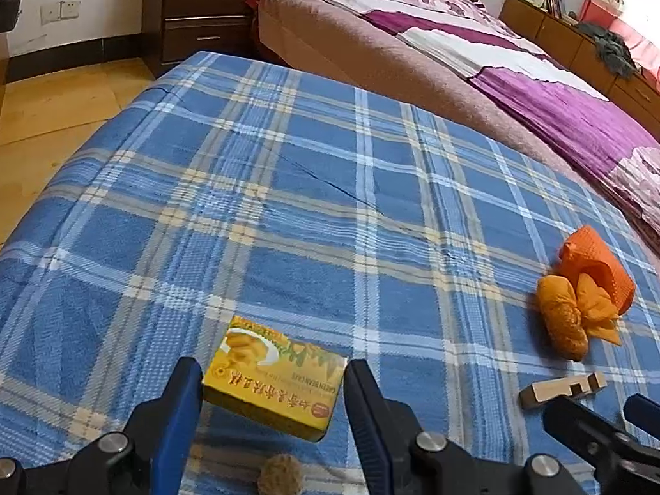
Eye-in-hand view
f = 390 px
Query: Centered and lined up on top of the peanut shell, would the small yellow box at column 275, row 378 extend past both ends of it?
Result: yes
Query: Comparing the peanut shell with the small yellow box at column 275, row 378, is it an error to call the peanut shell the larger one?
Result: yes
